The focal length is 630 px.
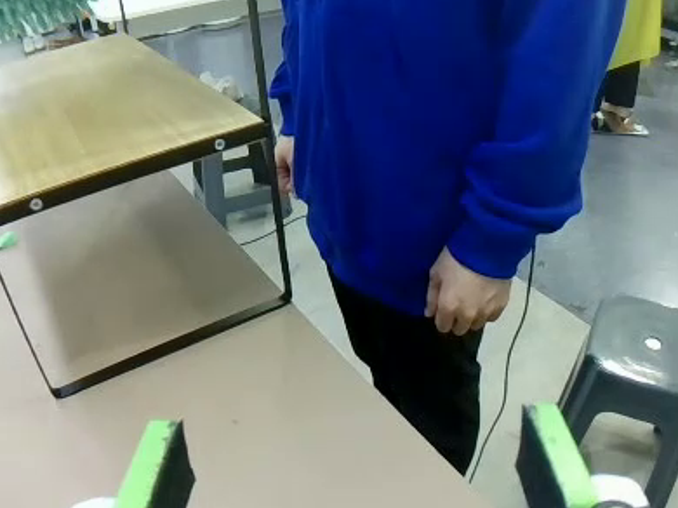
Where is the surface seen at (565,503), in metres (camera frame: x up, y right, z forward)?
(-0.044, 0.040, 0.100)

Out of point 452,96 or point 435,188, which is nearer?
point 452,96

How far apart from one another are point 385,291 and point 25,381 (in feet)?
1.282

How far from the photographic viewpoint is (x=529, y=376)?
1.537 m

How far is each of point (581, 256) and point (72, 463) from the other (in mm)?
1928

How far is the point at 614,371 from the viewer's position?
3.394 ft

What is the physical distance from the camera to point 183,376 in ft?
1.485

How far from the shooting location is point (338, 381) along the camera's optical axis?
1.458 feet

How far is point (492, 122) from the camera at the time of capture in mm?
523

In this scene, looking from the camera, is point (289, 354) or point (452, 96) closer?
point (289, 354)

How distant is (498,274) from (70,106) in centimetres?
40.5

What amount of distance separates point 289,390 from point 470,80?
29.1 cm

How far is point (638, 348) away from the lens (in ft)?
3.524

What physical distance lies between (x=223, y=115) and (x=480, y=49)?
21.9cm

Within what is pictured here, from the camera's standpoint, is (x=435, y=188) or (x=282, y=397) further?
(x=435, y=188)

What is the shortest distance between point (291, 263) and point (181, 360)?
1631mm

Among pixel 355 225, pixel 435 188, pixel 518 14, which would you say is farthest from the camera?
pixel 355 225

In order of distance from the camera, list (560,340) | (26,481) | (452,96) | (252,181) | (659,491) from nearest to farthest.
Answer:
(26,481) < (452,96) < (659,491) < (560,340) < (252,181)

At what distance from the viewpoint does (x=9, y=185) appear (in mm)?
371

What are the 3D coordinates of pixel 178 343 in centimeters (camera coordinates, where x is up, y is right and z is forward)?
(-7.0, -12.6, 47.6)

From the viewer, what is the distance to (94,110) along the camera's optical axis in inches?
18.65

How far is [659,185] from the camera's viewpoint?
242.1 centimetres

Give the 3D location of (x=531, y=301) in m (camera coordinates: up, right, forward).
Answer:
(-0.143, 0.571, 1.796)
